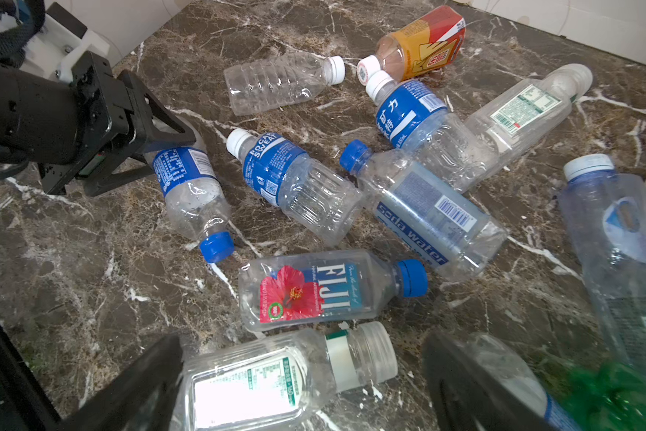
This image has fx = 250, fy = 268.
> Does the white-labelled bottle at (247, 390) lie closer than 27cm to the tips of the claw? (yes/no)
Yes.
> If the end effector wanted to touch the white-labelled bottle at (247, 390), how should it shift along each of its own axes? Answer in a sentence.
Move 3.8cm left, 10.4cm down and 4.3cm forward.
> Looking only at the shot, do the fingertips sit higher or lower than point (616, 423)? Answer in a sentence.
In the shot, the fingertips appear higher than point (616, 423).
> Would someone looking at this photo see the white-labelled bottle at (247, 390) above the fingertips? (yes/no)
No.
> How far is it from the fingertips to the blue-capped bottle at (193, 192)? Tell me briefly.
Around 19.2cm, I'd say.
